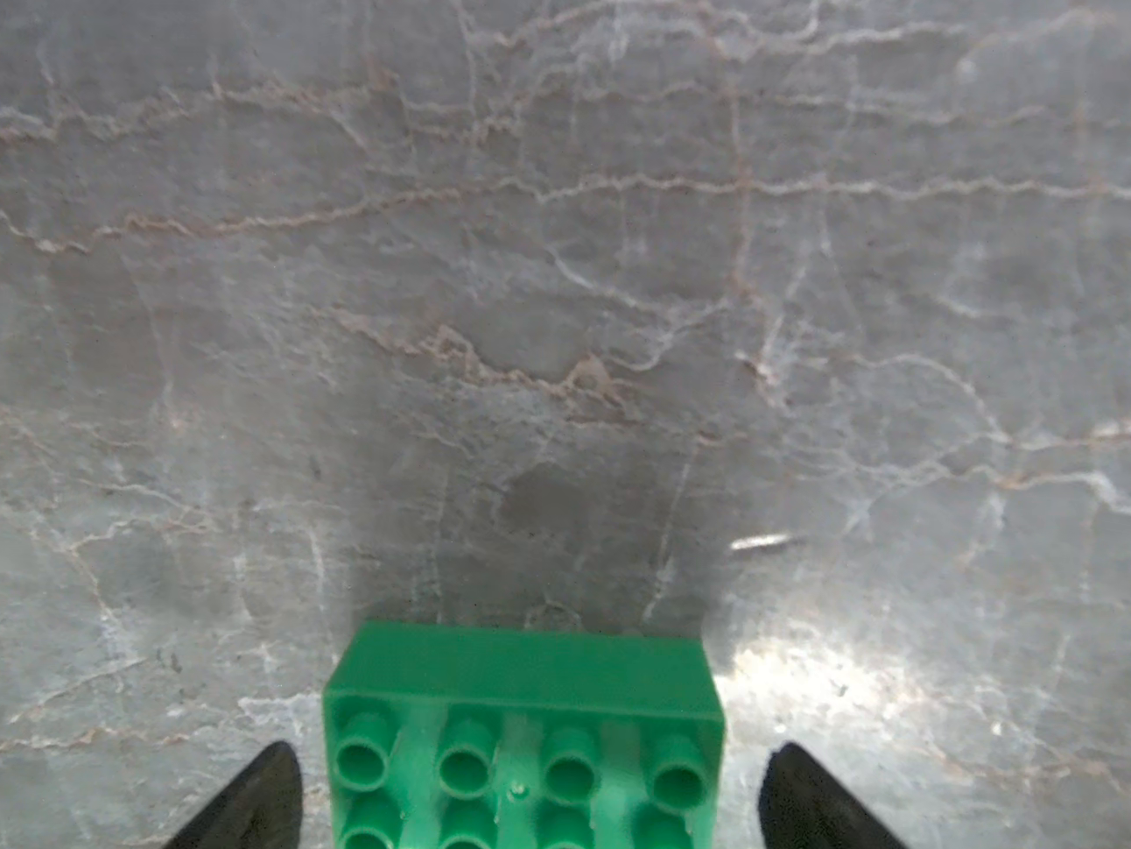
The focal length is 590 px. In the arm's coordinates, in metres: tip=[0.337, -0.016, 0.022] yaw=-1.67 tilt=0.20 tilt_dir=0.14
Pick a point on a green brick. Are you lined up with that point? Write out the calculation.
Green brick: pixel (516, 750)
Spot straight below the gripper: (536, 764)
Offset right in the image ≈ -0.003 m
Offset up in the image ≈ 0.006 m
Image right, in the arm's axes = (cos(yaw), sin(yaw)) = (cos(-1.67), sin(-1.67)) = (-0.099, -0.995)
Image up, in the arm's axes = (-sin(yaw), cos(yaw)) = (0.995, -0.099)
Move = offset right × image right + offset up × image up = -0.003 × (-0.099, -0.995) + 0.006 × (0.995, -0.099) = (0.006, 0.002) m
Target = tip + move = (0.337, -0.016) + (0.006, 0.002) = (0.343, -0.014) m
Length of the move = √(0.006² + 0.002²) = 0.006 m
Lined up (within 0.02 m)? 0.006 < 0.02, so yes
